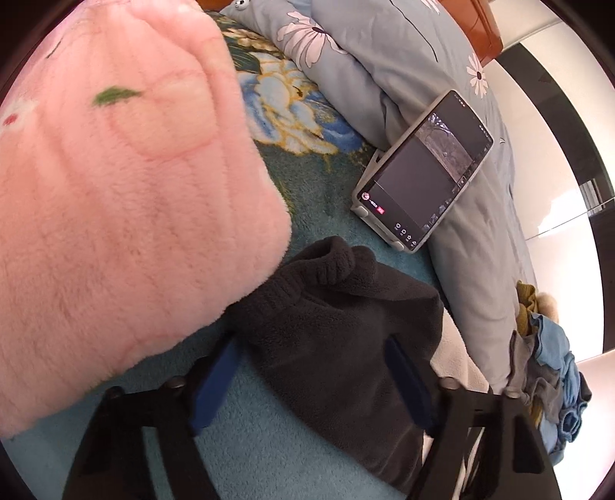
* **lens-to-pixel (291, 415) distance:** 11cm
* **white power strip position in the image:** no white power strip in view
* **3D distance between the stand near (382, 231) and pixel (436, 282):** 8cm
